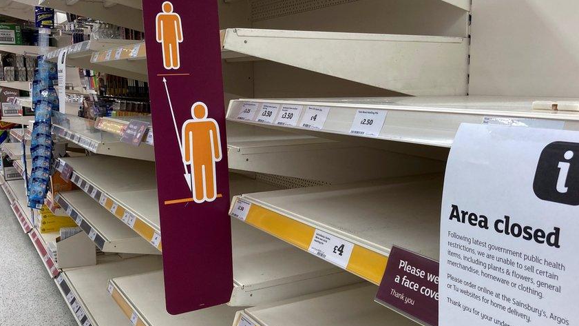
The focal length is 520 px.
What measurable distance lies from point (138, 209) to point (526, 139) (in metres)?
1.61

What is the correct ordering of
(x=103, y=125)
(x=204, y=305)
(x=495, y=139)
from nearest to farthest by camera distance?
(x=495, y=139) < (x=204, y=305) < (x=103, y=125)

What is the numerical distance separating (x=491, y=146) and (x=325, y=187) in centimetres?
85

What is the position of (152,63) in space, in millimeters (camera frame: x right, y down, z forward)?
(-317, -231, 1210)

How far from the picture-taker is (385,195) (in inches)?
52.0

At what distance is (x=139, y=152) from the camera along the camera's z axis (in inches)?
90.1

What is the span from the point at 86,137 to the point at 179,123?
4.40 ft

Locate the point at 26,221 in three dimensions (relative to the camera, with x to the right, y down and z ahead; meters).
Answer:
(-2.16, 0.48, 4.33)

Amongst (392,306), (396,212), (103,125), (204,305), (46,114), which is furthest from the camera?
(46,114)

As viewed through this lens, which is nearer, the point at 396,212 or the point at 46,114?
the point at 396,212

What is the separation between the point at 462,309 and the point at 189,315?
1.41 m

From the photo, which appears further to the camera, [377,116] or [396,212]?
[396,212]

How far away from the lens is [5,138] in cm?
666

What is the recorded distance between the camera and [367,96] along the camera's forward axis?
1.72m

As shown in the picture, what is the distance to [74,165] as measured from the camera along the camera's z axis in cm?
304

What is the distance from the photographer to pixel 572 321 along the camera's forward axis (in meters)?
0.50

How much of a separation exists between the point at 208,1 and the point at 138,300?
4.07 ft

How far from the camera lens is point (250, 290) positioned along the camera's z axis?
4.33 ft

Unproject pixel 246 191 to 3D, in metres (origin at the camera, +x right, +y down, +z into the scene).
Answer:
(-0.18, 0.12, 2.20)

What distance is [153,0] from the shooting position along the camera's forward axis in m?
1.20

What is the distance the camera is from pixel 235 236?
1720 mm

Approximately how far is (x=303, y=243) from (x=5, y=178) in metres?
5.94

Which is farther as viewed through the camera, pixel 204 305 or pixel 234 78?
pixel 234 78
